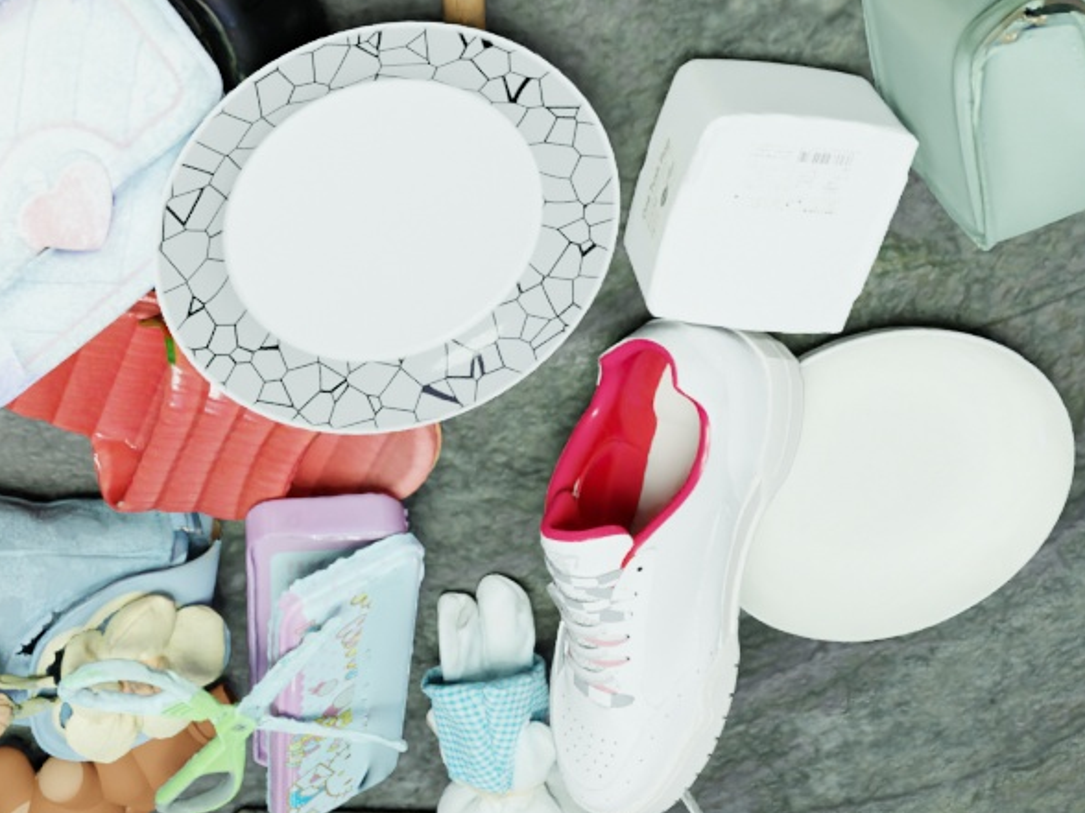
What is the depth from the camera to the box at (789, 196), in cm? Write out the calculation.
Edge pixels: (632, 196), (900, 196)
True size across the line of sight ≈ 11.6 cm
Size in the image = 900 − 632 = 268 px
Focal length ≈ 1690 px
Depth = focal length × true size ÷ size in the image = 1690 × 11.6 ÷ 268 = 73.1 cm
